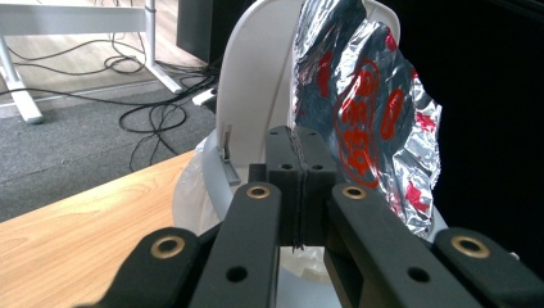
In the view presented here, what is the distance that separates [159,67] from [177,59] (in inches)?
8.24

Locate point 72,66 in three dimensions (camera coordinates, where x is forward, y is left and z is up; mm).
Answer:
(1669, 1201, 529)

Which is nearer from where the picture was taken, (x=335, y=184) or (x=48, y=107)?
(x=335, y=184)

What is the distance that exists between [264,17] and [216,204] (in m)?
0.12

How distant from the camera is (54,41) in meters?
1.81

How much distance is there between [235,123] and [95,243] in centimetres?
31.0

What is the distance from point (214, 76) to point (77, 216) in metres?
1.75

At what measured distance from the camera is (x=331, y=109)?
0.484 feet

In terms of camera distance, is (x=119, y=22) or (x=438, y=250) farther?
(x=119, y=22)

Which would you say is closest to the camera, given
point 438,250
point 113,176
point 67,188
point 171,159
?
point 438,250

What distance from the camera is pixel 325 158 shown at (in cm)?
9.5

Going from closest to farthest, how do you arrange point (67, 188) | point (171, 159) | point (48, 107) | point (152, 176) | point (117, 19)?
1. point (152, 176)
2. point (171, 159)
3. point (67, 188)
4. point (48, 107)
5. point (117, 19)

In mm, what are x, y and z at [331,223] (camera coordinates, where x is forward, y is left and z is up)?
(82, -18, -21)

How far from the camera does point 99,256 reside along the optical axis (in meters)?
0.37

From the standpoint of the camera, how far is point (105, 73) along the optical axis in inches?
67.01

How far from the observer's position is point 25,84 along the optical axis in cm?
144.5

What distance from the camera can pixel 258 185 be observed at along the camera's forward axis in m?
0.08

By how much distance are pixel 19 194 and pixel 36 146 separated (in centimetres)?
26.0

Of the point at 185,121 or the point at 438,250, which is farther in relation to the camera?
the point at 185,121

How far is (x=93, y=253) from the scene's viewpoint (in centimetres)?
36.8

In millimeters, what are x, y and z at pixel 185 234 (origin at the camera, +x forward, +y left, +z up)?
(64, 20, -19)

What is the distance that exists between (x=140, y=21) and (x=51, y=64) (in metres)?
0.57

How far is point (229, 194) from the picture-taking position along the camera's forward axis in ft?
0.62
